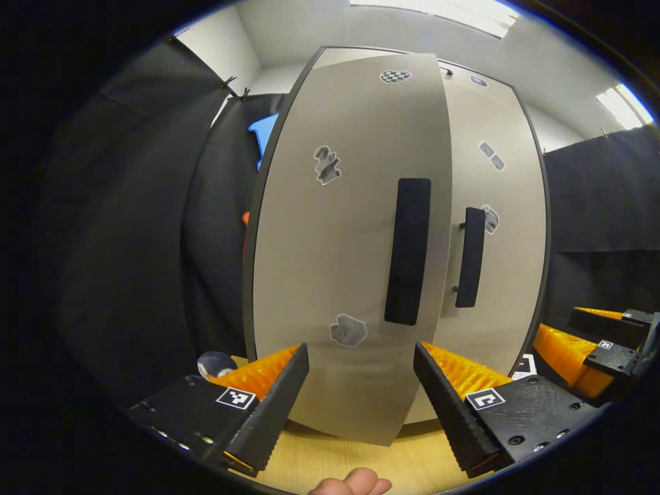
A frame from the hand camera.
Q: Estimate the distance that separates the spot at pixel (333, 217) and the spot at pixel (339, 193). Answer in mm.
A: 24 mm
Q: Estimate the distance that separates the spot at pixel (426, 273) and the spot at pixel (375, 357). Answer in mm.
A: 93 mm
Q: Estimate the distance that separates the spot at pixel (248, 190) and the spot at pixel (409, 235). Answer in mm.
A: 836 mm
Q: Tell me if the spot at pixel (375, 357) is farther away than the spot at pixel (248, 190). Answer yes or no.
A: no
